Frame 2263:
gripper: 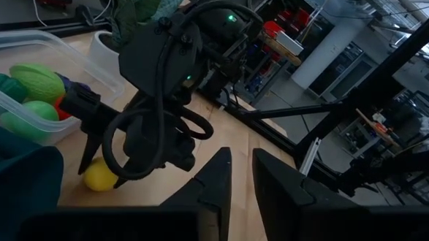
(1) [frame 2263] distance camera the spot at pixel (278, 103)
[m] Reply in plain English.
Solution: It's roughly 4.007 meters from the lens.
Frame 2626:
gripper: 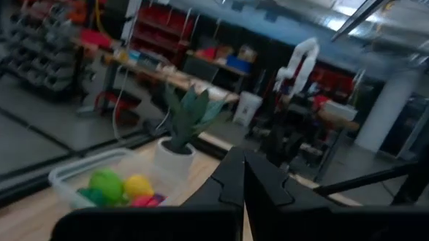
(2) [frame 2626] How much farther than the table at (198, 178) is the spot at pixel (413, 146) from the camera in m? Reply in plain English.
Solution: The spot at pixel (413, 146) is farther by 3.869 meters.
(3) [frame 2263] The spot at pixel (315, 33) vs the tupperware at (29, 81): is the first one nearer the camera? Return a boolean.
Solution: false
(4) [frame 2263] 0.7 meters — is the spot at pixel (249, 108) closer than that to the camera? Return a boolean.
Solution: false
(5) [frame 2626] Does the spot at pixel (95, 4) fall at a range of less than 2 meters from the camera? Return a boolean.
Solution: false
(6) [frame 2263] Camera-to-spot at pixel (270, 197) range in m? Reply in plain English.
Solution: 0.079 meters.
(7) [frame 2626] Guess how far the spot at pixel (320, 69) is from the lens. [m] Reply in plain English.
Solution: 3.580 meters from the camera.
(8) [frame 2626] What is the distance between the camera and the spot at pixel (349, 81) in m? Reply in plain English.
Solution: The depth is 3.470 meters.
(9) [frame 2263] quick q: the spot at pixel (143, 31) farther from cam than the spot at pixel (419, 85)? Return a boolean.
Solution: false
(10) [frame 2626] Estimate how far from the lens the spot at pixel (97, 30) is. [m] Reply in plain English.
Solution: Close to 3.073 meters.
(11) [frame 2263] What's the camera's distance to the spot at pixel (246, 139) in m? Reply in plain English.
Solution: Close to 0.702 meters.
